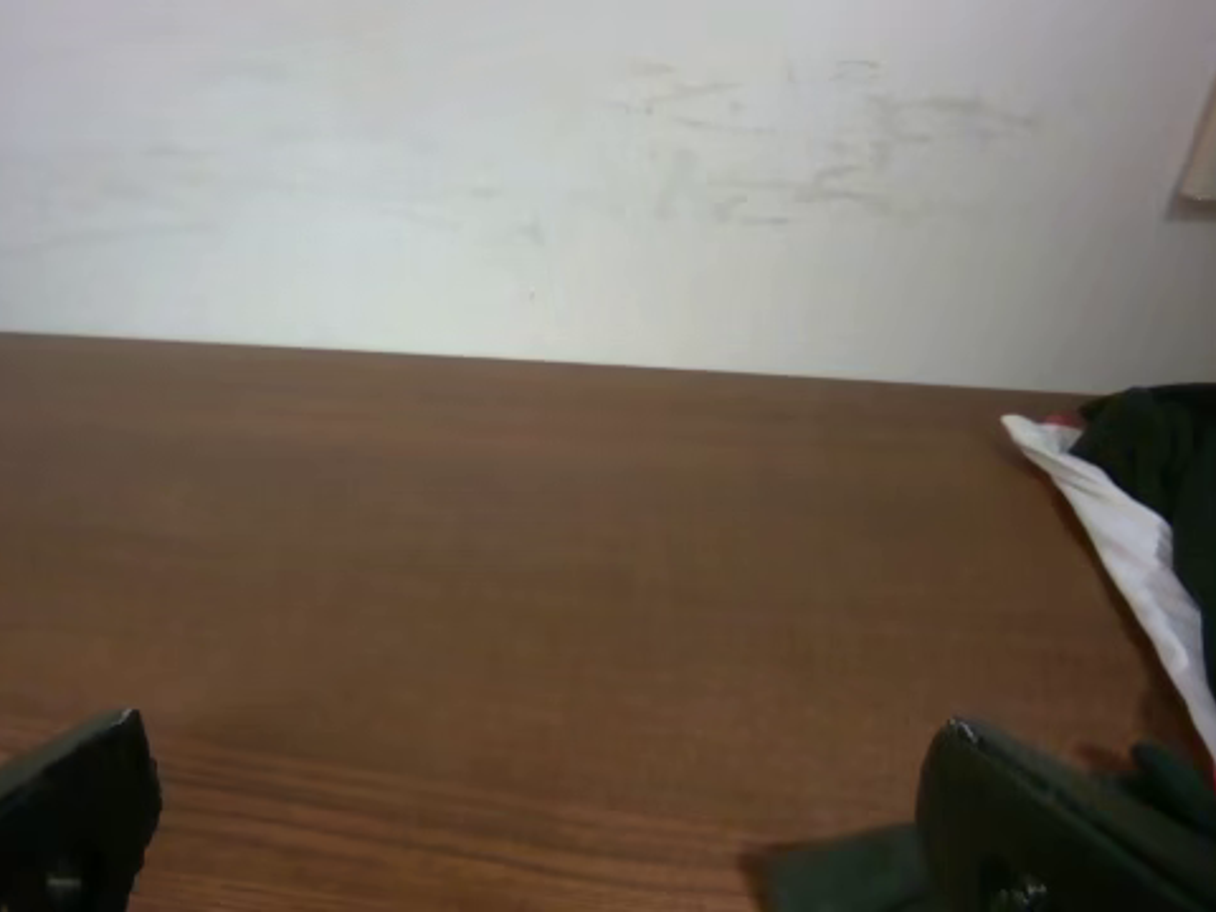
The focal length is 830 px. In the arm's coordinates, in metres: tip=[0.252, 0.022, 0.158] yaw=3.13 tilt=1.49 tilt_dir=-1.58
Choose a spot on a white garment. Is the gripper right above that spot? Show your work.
White garment: at (1128, 530)
Going straight down, the gripper lands: below the picture
Offset right in the picture ≈ 0.304 m
Offset up in the picture ≈ 0.287 m
Picture right, in the arm's axes = (cos(yaw), sin(yaw)) = (cos(3.13), sin(3.13)) = (-1.000, 0.012)
Picture up, in the arm's axes = (-sin(yaw), cos(yaw)) = (-0.012, -1.000)
Move = offset right · picture right + offset up · picture up = 0.304 · (-1.000, 0.012) + 0.287 · (-0.012, -1.000) = (-0.307, -0.283) m
Goal = tip + move = (0.252, 0.022) + (-0.307, -0.283) = (-0.055, -0.261) m
Distance to move = √((-0.307)² + (-0.283)²) = 0.418 m
Lined up (within 0.02 m)? 0.418 ≥ 0.02, so no
